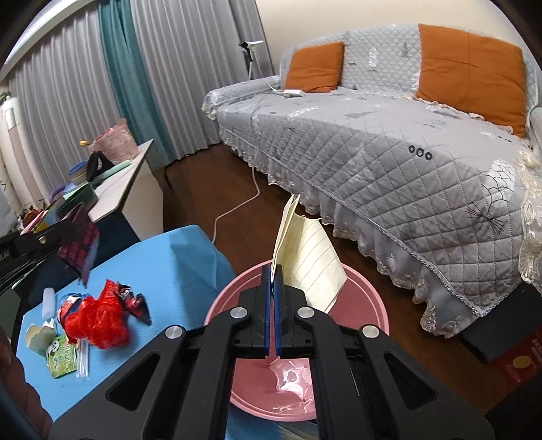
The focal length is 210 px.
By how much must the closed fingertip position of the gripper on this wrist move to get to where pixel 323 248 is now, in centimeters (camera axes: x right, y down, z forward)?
(3.4, -1.9, 0.7)

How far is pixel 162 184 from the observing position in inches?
40.44

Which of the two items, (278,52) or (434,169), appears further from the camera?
(278,52)

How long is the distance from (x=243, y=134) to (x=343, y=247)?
30.90 inches

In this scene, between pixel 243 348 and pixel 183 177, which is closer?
pixel 243 348

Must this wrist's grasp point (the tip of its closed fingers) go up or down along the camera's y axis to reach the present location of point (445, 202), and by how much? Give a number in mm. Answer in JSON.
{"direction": "up", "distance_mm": 69}

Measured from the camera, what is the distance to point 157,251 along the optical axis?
359 millimetres

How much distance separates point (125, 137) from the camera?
72.1cm

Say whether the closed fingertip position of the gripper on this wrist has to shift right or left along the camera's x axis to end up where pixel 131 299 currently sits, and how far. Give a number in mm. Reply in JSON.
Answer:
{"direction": "left", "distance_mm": 203}

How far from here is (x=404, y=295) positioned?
47.8cm

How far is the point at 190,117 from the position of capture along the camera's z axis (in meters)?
1.838

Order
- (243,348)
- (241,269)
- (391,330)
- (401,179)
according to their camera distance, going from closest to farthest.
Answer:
(243,348) → (401,179) → (391,330) → (241,269)

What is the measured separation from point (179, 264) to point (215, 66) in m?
2.200

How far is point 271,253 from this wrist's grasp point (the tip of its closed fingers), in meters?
0.613

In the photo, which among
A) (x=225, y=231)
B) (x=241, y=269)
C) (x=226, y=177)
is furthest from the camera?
(x=226, y=177)

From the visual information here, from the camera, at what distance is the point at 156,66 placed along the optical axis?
4.537 feet

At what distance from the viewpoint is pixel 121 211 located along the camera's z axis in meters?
0.363

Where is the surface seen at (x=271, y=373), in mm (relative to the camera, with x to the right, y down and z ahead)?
(2, 341, 379)

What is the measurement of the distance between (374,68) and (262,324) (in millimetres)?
1246

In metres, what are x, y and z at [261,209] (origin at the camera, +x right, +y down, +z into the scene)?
(-0.047, -0.063, 0.972)

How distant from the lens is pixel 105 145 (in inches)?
25.87

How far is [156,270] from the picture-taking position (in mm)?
320

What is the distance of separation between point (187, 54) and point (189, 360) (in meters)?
2.376

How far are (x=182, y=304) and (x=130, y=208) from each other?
1.023 ft

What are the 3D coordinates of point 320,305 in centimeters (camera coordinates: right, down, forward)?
(2.9, 4.9, 11.3)

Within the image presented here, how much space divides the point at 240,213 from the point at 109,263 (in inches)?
26.49

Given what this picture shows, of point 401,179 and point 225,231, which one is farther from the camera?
point 225,231
